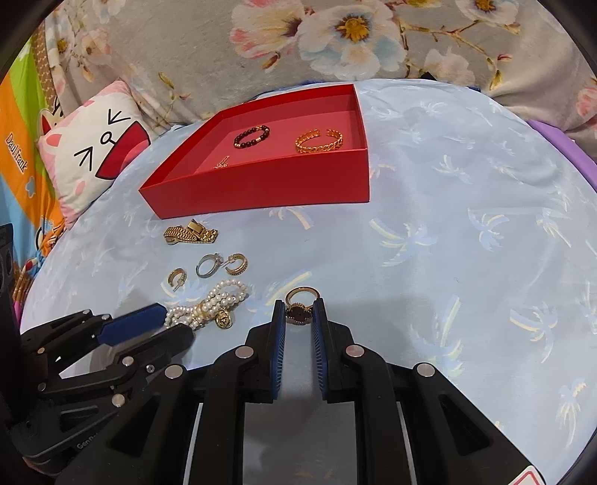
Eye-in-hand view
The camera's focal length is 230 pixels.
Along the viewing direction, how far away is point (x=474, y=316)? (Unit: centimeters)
10.4
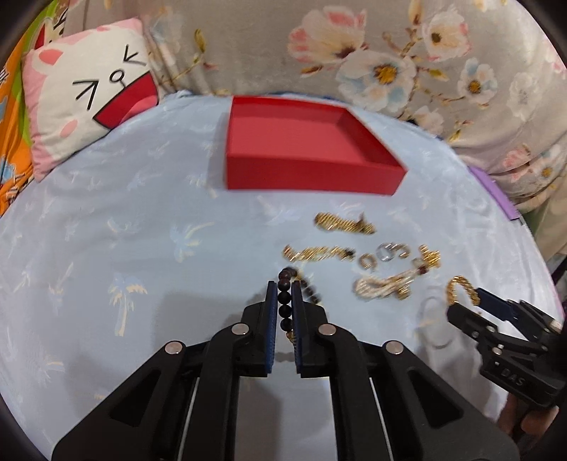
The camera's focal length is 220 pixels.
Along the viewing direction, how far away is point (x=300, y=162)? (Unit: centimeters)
23.1
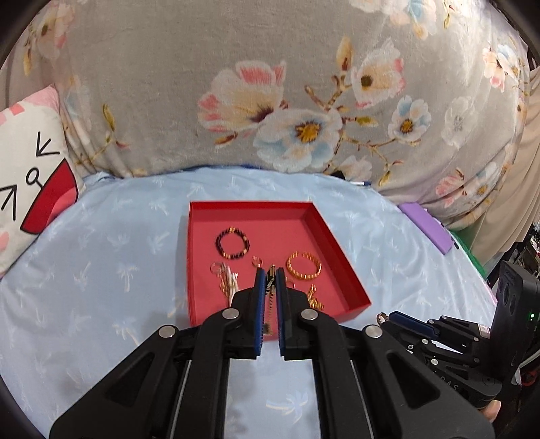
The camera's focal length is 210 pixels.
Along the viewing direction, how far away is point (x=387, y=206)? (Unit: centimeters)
57.7
